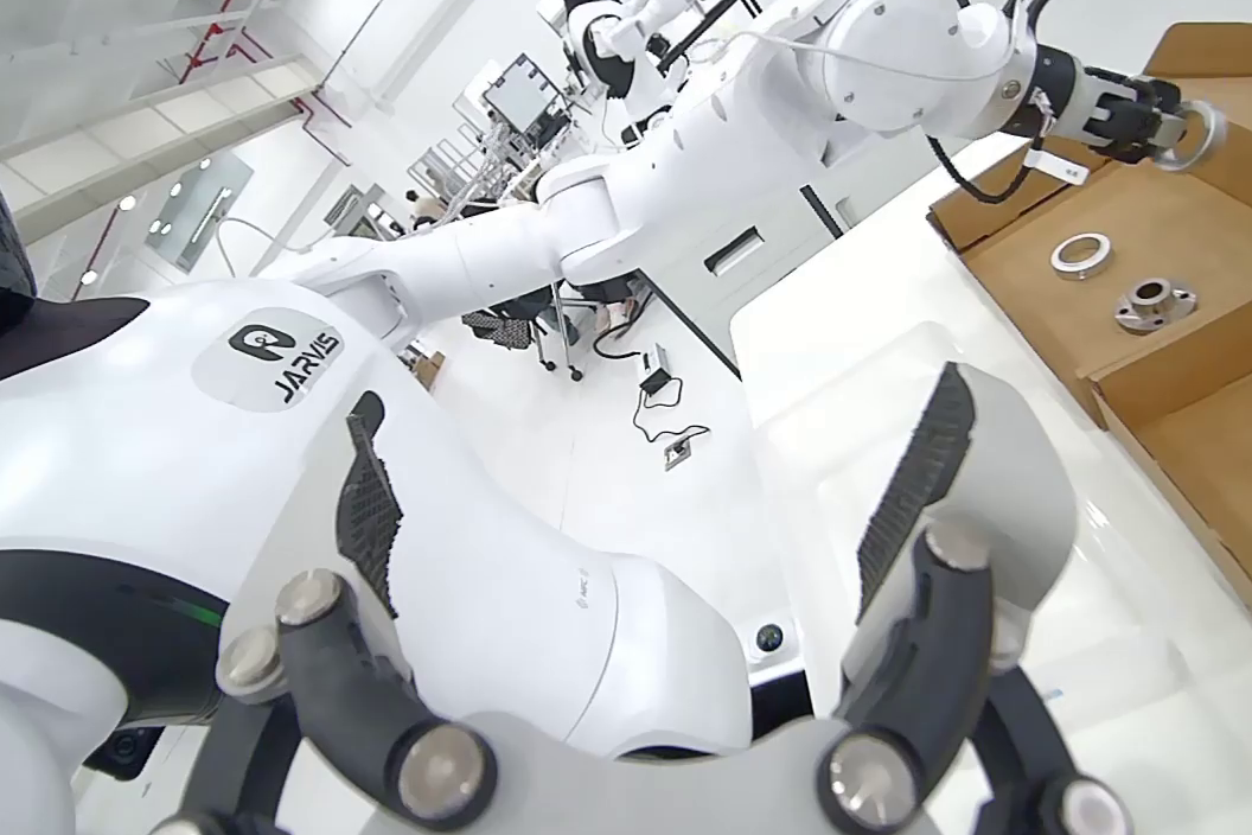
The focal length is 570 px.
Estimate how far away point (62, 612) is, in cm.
25.4
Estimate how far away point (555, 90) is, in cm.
393.7
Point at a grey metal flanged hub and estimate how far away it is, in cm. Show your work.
Pixel: (1150, 307)
Opposite edges: (1117, 322), (1186, 287)
Size in pixels = √((1186 − 1117)² + (322 − 287)²) = 77 px
Actual size ≈ 5.8 cm
Distance from the camera = focal length × actual size / size in pixels = 570 × 5.8 / 77 = 42.9 cm
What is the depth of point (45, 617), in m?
0.25
